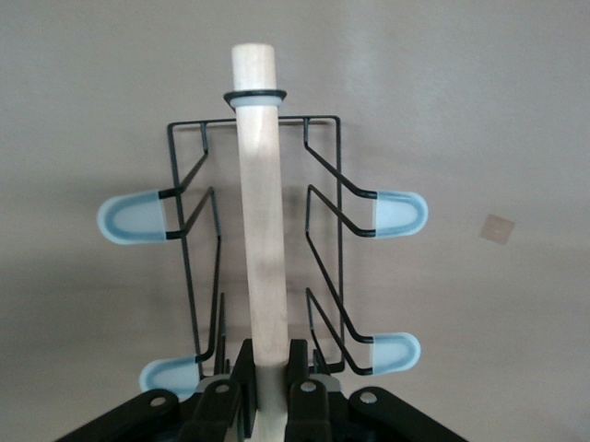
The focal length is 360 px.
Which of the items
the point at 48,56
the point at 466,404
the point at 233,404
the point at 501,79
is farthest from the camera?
the point at 466,404

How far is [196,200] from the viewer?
1.021ft

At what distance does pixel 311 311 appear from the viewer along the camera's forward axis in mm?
341

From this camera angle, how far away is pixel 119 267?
320mm

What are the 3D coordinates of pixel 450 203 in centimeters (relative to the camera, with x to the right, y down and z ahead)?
(14.1, -2.0, 32.9)

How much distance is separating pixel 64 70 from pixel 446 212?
34.5 centimetres

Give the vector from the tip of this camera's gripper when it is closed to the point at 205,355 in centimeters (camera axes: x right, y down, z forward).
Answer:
(-7.5, 5.8, 16.4)

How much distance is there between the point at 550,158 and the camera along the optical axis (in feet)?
1.072

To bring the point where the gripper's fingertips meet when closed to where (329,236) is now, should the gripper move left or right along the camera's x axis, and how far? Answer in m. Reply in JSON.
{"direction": "right", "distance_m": 0.039}

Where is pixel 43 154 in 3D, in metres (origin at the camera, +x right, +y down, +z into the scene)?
(-0.211, -0.059, 0.293)

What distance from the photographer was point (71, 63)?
28.0cm

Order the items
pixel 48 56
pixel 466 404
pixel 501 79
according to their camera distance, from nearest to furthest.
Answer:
pixel 48 56 < pixel 501 79 < pixel 466 404

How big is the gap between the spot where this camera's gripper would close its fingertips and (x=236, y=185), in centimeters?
18.1

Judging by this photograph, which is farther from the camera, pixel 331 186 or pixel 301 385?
pixel 331 186

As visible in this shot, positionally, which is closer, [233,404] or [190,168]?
[233,404]

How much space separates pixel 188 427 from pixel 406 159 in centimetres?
28.0

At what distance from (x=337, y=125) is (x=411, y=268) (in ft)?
0.496

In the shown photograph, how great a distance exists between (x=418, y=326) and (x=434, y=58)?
0.249 metres

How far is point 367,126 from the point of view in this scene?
308mm

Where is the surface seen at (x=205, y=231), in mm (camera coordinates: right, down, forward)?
(-83, 6, 318)

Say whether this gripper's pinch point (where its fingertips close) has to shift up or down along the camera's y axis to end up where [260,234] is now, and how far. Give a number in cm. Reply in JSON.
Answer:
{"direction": "up", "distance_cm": 5.9}

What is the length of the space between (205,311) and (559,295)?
354 millimetres

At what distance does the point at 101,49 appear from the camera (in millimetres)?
279

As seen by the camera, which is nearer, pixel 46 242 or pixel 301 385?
pixel 301 385

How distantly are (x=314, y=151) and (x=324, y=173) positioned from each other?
0.022m

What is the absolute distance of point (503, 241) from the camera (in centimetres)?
34.2

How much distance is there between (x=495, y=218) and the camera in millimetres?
336
